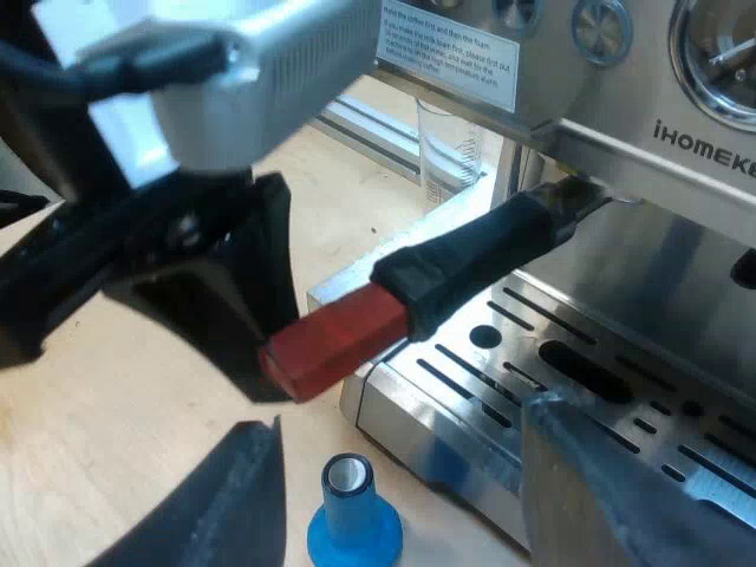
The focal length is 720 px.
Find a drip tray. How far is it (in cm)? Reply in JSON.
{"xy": [591, 390], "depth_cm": 38.5}
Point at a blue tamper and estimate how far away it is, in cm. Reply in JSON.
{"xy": [352, 520], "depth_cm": 34.3}
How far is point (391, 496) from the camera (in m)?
0.41
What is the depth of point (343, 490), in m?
0.33
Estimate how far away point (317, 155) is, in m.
0.66
